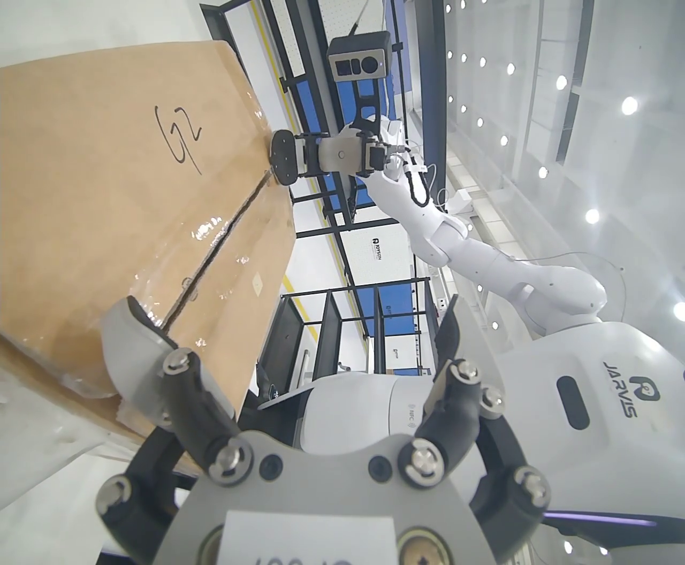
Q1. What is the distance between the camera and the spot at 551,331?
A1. 45.6 centimetres

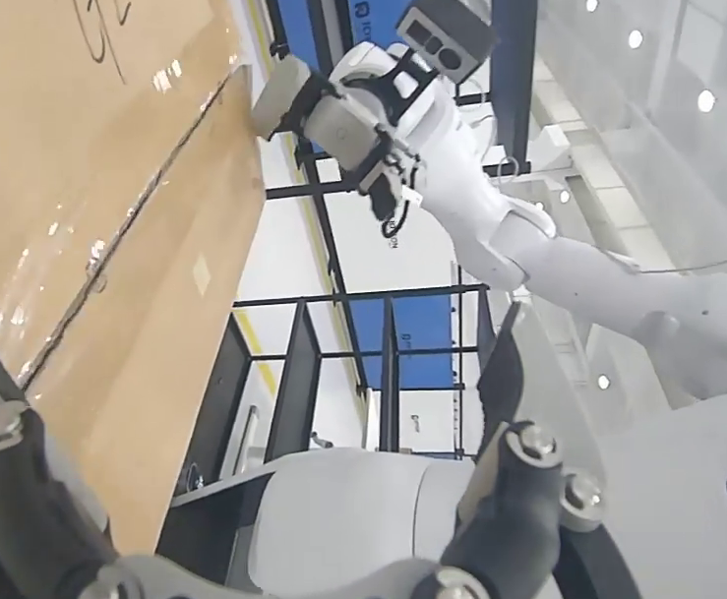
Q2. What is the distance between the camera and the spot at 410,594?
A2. 6.1 centimetres

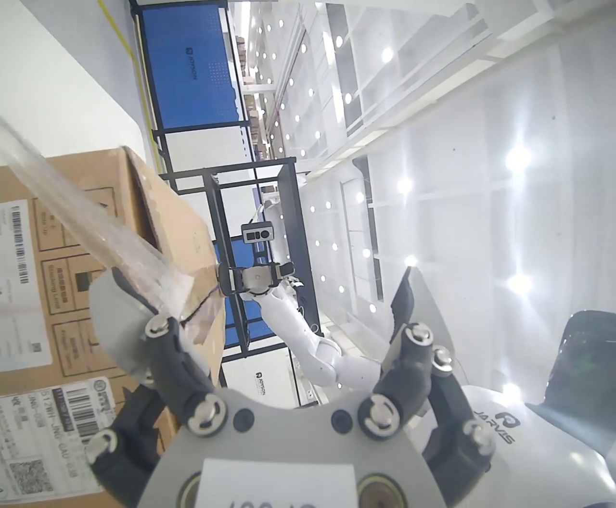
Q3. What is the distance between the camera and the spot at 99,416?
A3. 12.9 centimetres

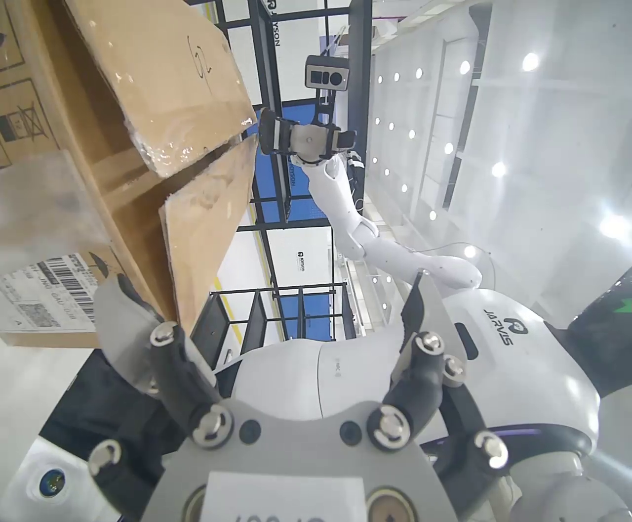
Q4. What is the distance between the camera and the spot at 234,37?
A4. 220.2 centimetres

